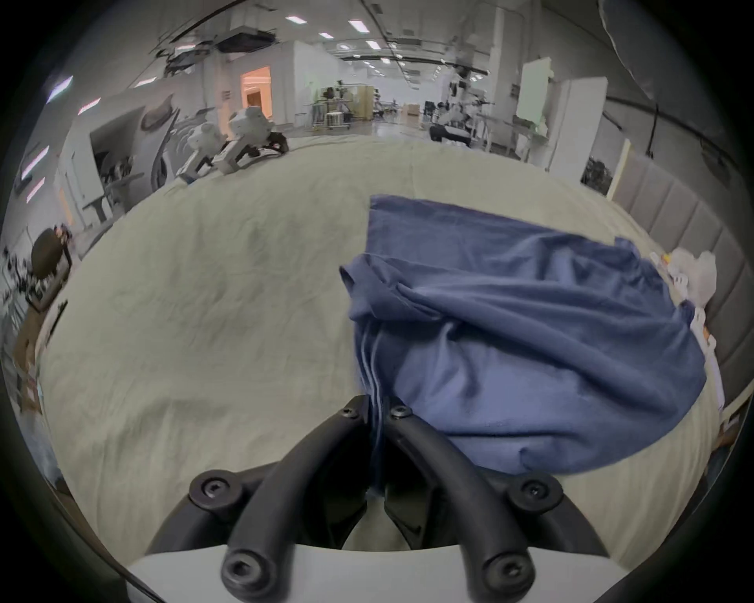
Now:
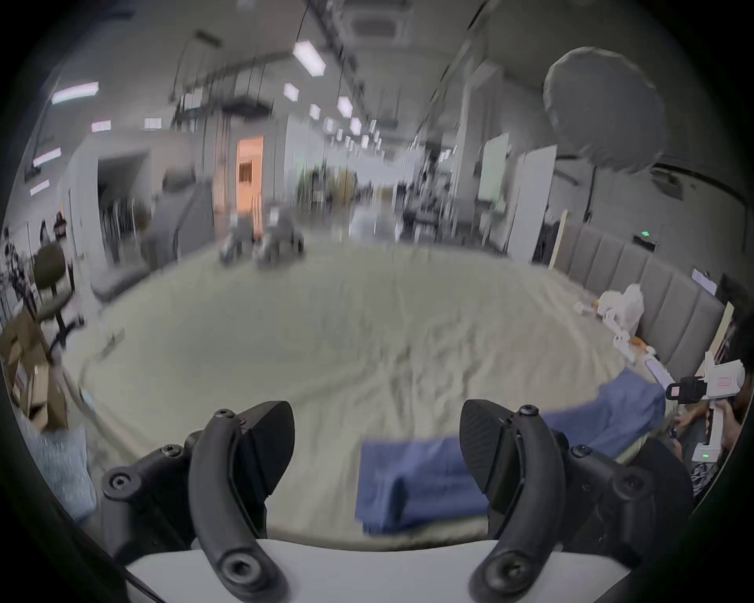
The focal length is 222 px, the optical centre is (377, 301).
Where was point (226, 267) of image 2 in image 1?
[187, 186]
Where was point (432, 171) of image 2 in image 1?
[463, 86]
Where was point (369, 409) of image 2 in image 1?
hidden
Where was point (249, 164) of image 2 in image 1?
[257, 93]
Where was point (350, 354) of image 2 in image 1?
[279, 302]
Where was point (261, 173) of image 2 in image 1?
[270, 99]
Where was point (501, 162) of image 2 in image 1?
[542, 86]
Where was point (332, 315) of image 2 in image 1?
[281, 220]
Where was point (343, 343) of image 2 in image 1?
[275, 273]
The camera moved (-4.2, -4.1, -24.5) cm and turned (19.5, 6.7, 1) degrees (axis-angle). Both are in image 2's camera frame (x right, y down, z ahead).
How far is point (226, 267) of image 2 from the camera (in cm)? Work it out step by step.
In image 1: (187, 186)
Lens distortion: too large to triangulate
Depth ≈ 67.2 cm
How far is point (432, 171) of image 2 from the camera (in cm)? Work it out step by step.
In image 1: (463, 86)
Lens distortion: too large to triangulate
Depth ≈ 358.3 cm
